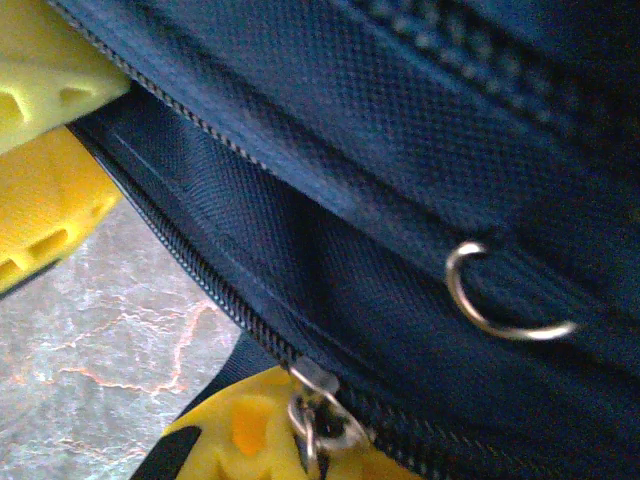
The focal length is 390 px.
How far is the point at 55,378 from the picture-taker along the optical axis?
229 mm

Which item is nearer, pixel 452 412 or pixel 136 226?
pixel 452 412

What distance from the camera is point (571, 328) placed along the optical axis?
2.37 inches

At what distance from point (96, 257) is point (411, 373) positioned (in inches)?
7.68

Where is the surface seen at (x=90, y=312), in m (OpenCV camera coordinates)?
(-0.128, 0.042, 0.212)

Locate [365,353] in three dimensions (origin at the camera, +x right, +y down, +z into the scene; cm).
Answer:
(0.8, 2.2, 7.4)

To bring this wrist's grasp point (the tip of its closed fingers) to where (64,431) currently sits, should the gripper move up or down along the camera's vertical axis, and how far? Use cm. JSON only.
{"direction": "down", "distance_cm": 7.8}

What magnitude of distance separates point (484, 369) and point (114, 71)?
9.0 cm

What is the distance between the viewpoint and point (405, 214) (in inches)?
2.38

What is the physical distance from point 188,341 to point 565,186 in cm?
16.7

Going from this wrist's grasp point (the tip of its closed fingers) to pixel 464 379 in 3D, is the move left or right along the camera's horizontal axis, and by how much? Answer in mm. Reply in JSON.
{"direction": "right", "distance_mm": 24}

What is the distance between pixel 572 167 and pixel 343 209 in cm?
3.3

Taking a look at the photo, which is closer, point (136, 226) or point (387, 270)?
point (387, 270)

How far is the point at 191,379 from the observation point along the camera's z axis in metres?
0.179

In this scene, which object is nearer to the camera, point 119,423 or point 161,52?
point 161,52

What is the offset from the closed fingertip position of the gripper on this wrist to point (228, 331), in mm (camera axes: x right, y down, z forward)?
(-42, 6, 76)

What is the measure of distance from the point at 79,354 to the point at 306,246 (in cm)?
20.5

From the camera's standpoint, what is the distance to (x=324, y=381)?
71 mm

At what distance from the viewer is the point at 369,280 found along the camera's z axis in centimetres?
7.2

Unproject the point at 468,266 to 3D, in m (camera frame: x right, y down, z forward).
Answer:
(0.022, 0.005, 0.061)

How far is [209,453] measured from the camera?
5.7 cm

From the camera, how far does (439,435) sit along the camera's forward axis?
0.202ft

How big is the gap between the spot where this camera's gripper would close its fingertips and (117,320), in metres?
0.154

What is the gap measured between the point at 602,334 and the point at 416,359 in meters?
0.029

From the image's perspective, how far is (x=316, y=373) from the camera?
0.072 m
